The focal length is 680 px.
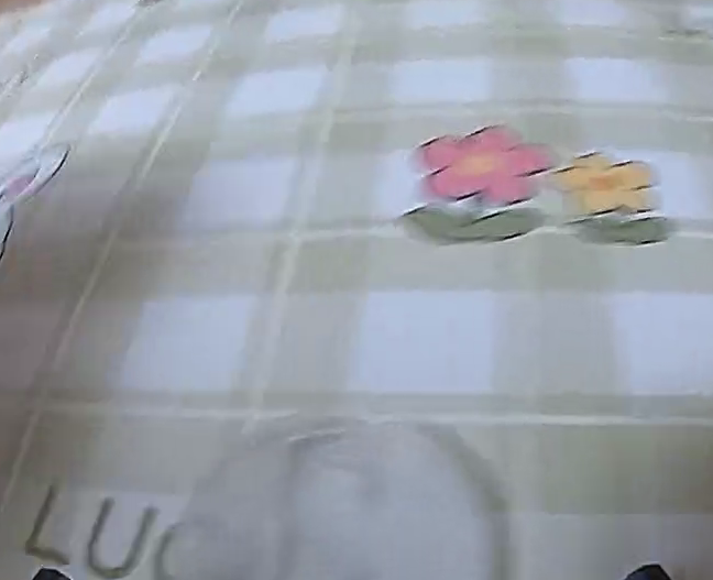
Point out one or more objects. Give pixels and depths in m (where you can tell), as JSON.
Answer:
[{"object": "checked tablecloth", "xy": [682, 346], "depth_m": 0.155}, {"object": "clear plastic dome lid", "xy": [347, 566]}]

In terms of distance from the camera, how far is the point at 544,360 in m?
0.16

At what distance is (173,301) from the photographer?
0.19 meters

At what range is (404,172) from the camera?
0.21 meters

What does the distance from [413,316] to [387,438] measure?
0.117 ft

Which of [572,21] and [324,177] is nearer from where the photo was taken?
[324,177]

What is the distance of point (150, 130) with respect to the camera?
0.860 feet

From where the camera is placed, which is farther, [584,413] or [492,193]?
[492,193]

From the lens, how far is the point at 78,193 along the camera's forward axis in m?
0.24

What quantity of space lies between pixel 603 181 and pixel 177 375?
0.14 m

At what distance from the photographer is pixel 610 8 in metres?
0.28

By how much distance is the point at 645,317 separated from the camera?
163mm

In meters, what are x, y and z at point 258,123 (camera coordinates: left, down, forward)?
(0.036, -0.063, 0.249)

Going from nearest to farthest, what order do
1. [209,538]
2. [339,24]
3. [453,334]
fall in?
[209,538], [453,334], [339,24]

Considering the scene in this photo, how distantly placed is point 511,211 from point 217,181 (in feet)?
0.33

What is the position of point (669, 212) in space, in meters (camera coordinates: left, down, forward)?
(-0.092, -0.025, 0.186)

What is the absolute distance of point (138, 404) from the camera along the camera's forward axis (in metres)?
0.17

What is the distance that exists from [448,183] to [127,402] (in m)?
0.11
